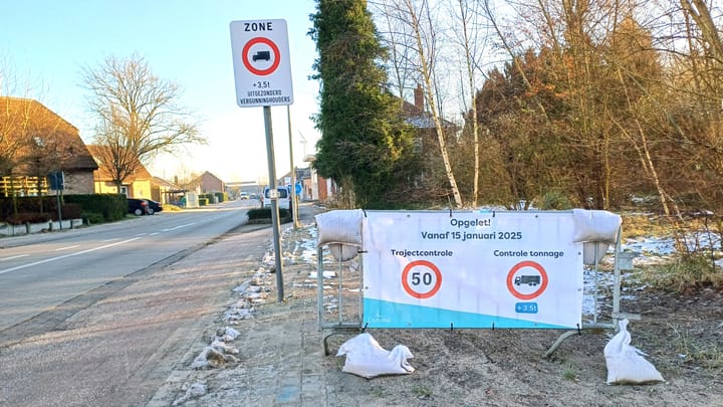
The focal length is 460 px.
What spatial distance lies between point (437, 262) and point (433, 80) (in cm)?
1084

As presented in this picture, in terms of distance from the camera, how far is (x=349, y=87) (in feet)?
68.4

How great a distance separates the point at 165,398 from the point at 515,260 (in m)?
3.08

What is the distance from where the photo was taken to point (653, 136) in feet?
21.6

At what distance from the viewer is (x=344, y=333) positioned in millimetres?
4617

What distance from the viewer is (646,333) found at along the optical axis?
4566mm

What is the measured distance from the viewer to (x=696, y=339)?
4293 millimetres

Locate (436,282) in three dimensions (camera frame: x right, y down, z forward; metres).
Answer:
(0.66, 0.70, 4.10)

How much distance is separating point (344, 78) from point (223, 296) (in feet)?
54.7

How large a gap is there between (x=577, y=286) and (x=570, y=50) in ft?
23.3

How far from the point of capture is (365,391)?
350 centimetres

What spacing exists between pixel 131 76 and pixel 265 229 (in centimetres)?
3179

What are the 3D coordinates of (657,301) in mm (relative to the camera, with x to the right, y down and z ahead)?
(3612, 1202, 5668)

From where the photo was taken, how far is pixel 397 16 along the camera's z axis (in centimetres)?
1314

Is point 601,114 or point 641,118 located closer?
point 641,118

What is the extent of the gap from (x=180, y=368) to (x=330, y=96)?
21251mm

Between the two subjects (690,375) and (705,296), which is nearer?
(690,375)

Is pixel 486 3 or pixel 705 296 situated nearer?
pixel 705 296

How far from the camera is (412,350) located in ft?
14.1

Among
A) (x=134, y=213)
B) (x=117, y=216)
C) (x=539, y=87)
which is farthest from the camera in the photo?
(x=134, y=213)

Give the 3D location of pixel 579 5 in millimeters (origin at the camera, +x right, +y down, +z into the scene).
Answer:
(4063, -3680, 8633)

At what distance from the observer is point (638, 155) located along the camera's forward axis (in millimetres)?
7117

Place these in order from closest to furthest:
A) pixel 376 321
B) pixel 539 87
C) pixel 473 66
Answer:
pixel 376 321
pixel 539 87
pixel 473 66
